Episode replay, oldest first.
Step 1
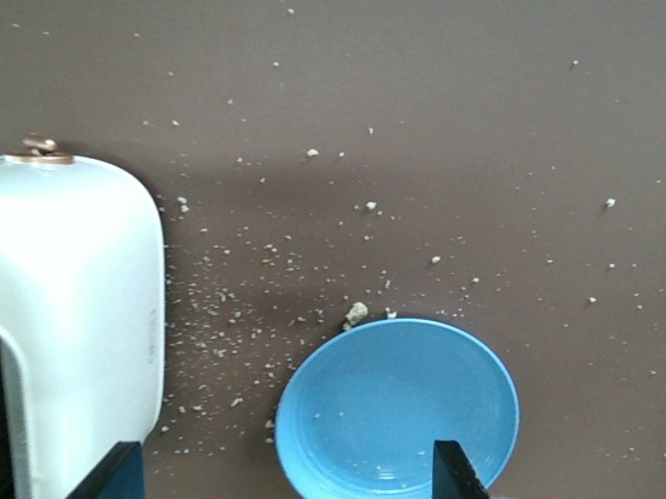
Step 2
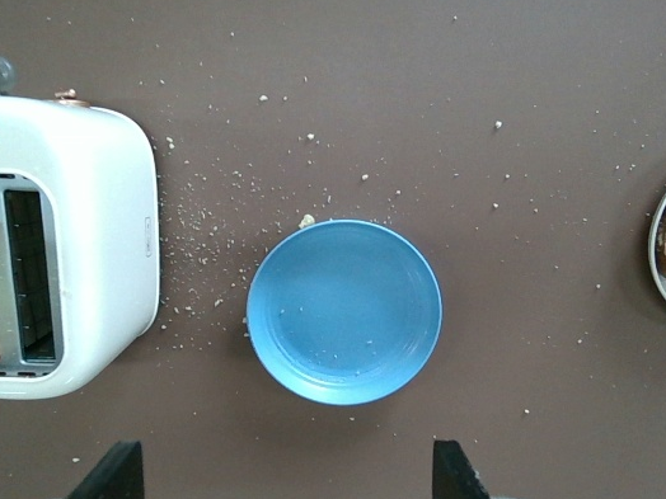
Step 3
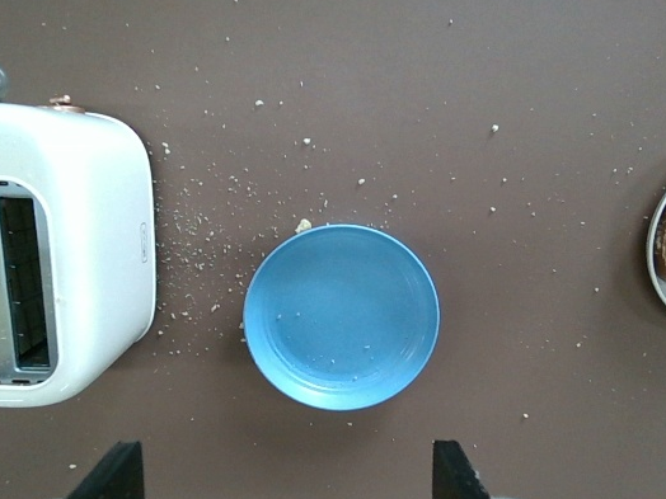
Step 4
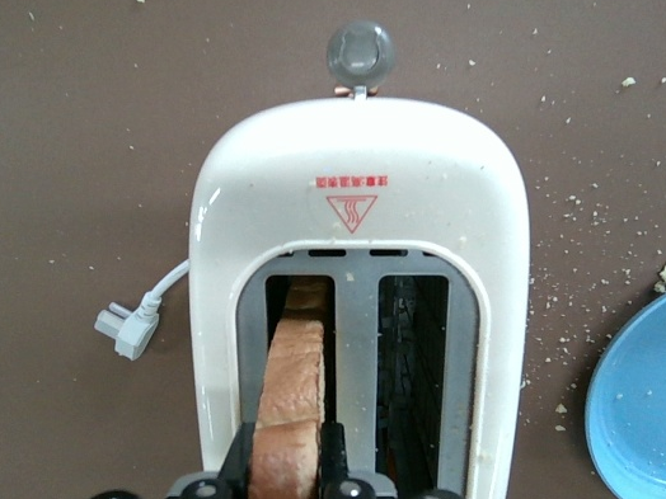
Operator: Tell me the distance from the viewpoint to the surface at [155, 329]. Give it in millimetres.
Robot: ~351 mm
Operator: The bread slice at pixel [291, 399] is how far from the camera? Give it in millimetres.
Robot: ~144 mm
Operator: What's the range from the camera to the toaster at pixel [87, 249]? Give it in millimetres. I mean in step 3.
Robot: ~350 mm
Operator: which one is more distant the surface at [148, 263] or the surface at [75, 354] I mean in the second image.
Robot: the surface at [148, 263]
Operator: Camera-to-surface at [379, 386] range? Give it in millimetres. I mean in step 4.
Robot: ~196 mm
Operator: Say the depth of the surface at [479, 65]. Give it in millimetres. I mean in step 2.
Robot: ~480 mm
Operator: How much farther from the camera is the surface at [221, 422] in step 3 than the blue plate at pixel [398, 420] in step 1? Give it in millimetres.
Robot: 127 mm
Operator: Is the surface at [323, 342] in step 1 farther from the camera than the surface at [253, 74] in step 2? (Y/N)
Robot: N
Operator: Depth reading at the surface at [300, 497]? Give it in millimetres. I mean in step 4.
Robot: ~122 mm
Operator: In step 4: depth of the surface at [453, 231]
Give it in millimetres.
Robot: ~170 mm
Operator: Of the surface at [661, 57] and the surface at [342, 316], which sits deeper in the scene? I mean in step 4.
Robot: the surface at [661, 57]
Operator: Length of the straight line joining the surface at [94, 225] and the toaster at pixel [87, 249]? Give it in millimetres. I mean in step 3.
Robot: ~19 mm
